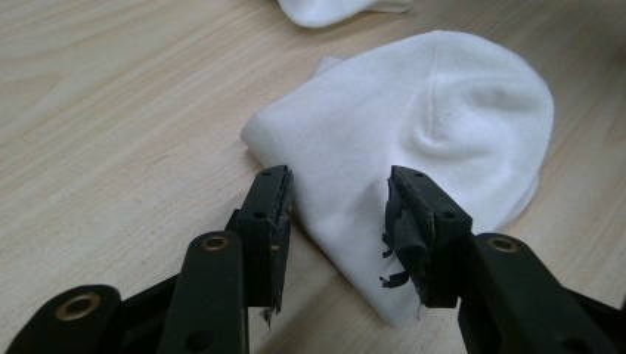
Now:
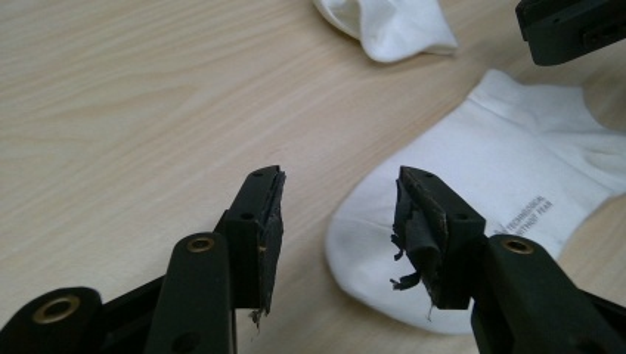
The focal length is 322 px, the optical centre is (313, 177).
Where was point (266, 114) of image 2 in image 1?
[154, 107]
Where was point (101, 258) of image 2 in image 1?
out of view
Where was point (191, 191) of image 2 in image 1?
[37, 223]
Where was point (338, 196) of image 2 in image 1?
hidden
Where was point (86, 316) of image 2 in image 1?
on the gripper
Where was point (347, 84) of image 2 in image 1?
[267, 59]
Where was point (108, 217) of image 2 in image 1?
out of view
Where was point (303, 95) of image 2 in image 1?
[207, 77]
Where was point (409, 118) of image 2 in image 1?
hidden
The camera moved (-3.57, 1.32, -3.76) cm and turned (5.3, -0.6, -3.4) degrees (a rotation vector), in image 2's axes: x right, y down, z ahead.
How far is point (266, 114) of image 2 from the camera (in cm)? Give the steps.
Match in image 1: (154, 107)
Lens distortion: small
With the camera's turn undone = (154, 107) rotated by (-5.3, 0.6, 3.4) degrees = (164, 129)
Parallax in x = 164 - 266 = -102 px
Pixels from centre = 164 - 313 = -149 px
Depth = (focal length × move right - pixels from centre × move ahead) / parallax = (322 × (-3.57) - (-149) × (-3.76)) / (-102) = (-1149.54 - 560.24) / (-102) = -1709.78 / (-102) = 16.8 cm
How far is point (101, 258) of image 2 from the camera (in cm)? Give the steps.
Match in image 1: out of view, so can't triangulate
Estimated depth ≈ 12.2 cm
